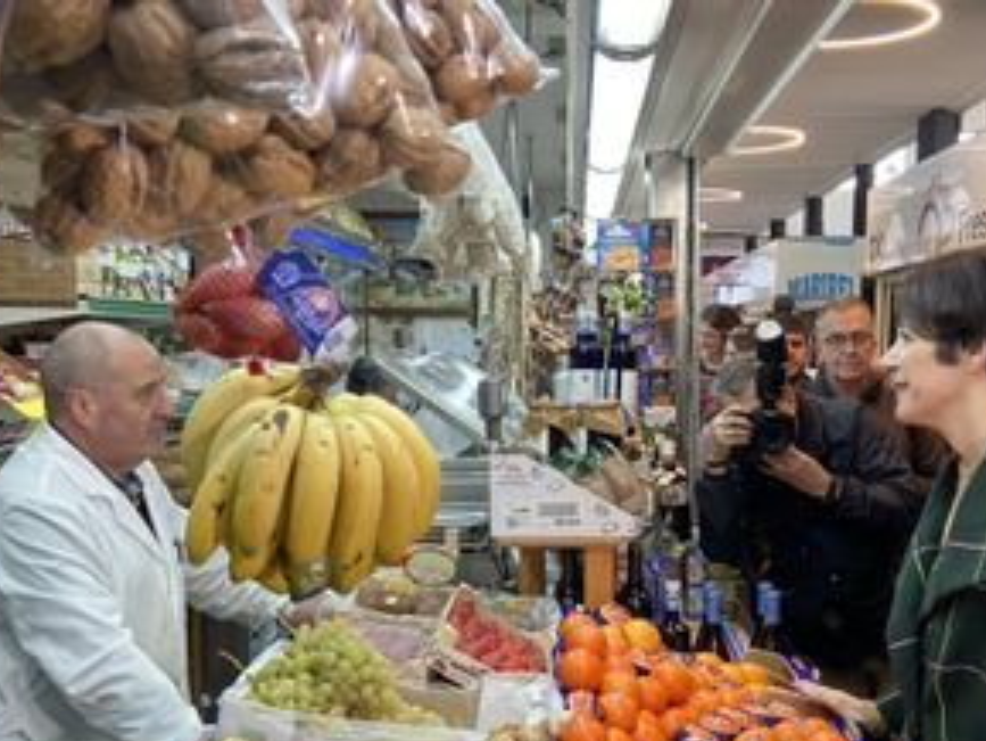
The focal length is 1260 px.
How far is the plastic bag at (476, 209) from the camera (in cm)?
244.9
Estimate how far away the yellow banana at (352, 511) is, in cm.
208.6
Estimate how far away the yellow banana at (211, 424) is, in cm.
235.0
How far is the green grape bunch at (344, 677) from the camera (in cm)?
226.2
